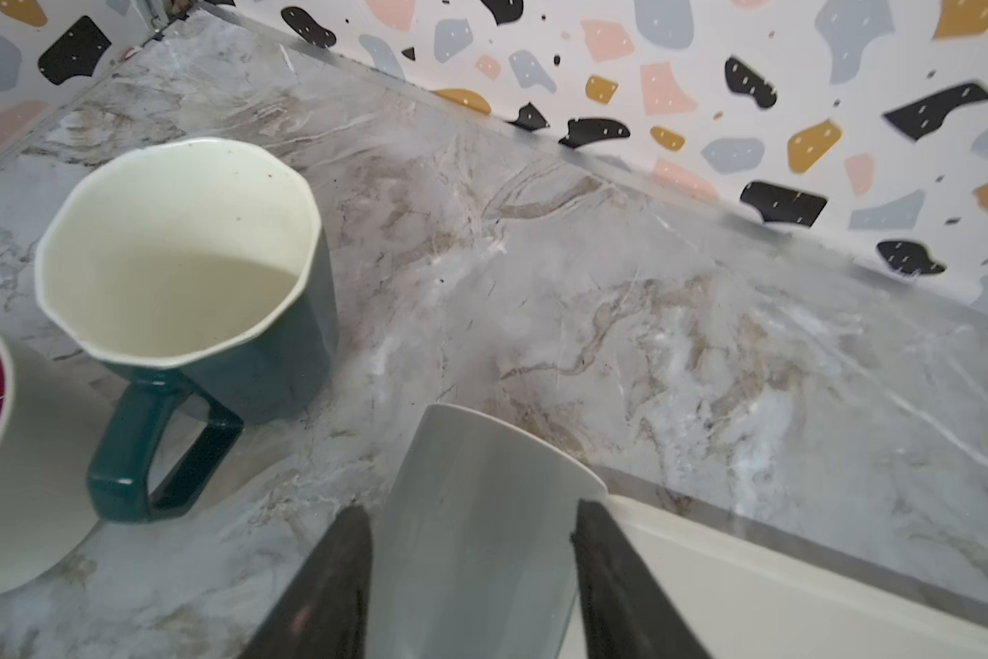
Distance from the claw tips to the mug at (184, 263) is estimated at 17 centimetres.
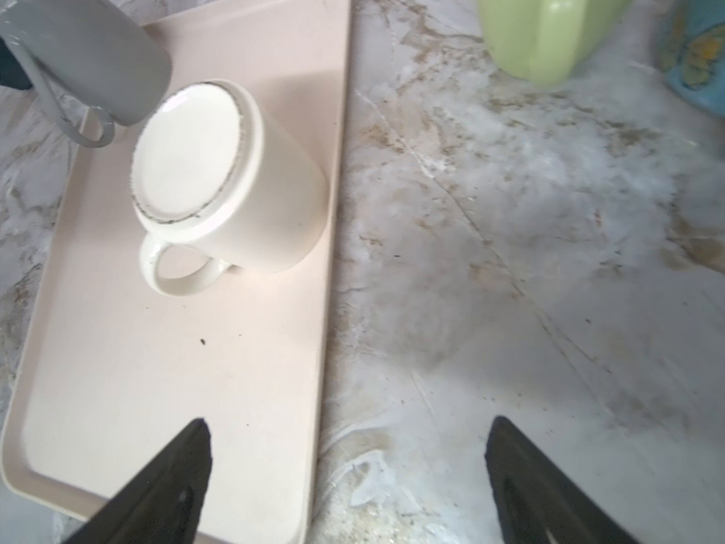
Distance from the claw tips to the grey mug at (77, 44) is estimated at 31 centimetres.
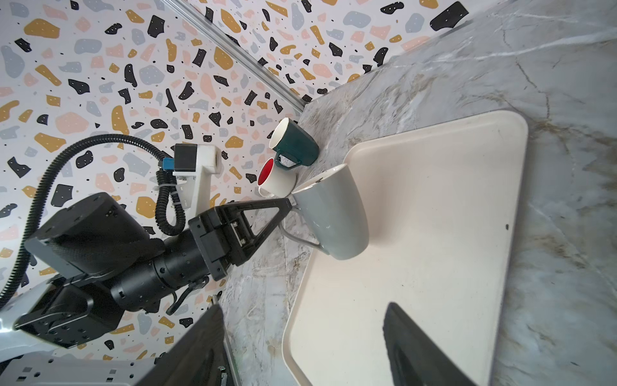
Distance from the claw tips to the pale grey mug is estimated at 17 centimetres.
